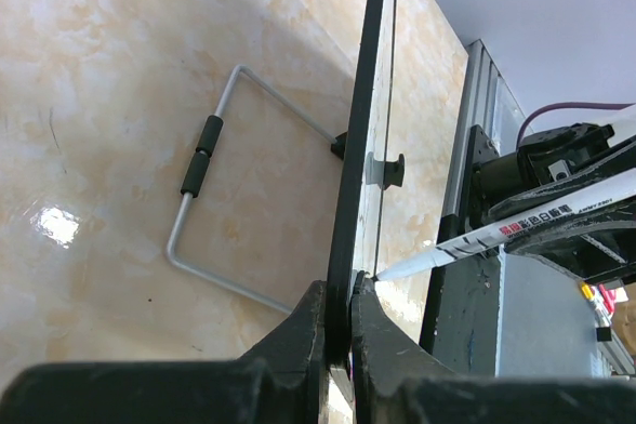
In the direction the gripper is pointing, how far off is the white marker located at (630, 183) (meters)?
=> Approx. 0.047 m.
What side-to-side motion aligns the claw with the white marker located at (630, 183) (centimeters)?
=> 12.0 cm right, roughly.
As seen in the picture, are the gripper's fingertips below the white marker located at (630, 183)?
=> Yes.
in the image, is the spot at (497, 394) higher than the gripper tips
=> No.
